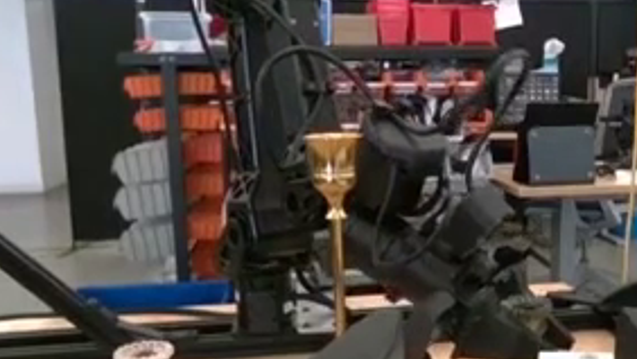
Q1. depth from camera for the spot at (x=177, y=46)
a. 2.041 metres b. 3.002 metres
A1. b

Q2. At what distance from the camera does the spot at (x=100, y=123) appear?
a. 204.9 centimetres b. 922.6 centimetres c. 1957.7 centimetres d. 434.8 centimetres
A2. d

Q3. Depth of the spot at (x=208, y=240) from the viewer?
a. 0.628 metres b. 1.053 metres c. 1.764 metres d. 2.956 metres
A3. d

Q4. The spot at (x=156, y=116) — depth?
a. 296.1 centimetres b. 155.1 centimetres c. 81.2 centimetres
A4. a

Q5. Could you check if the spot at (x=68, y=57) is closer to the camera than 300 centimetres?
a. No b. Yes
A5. a

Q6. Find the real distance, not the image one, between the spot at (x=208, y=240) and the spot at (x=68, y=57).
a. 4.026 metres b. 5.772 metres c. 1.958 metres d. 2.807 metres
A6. c

